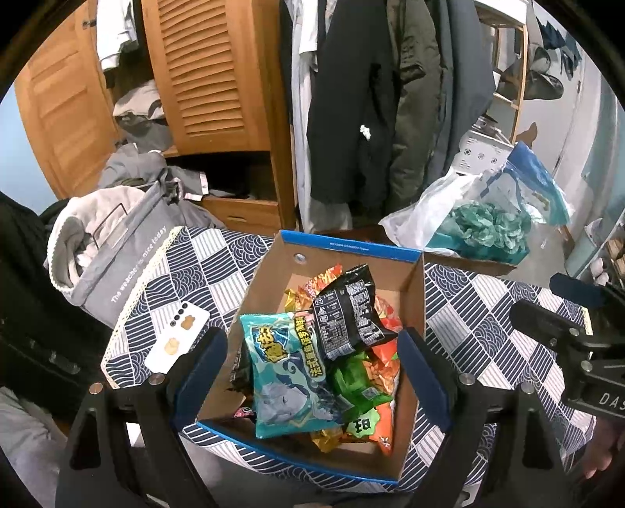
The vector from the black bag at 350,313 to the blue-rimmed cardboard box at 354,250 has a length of five inches.
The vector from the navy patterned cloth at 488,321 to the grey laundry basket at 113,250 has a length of thirty inches.
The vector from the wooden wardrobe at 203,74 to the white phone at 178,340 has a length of twenty-seven inches.
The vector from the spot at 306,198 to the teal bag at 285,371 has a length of twenty-two inches.
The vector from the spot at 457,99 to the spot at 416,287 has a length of seventeen inches.
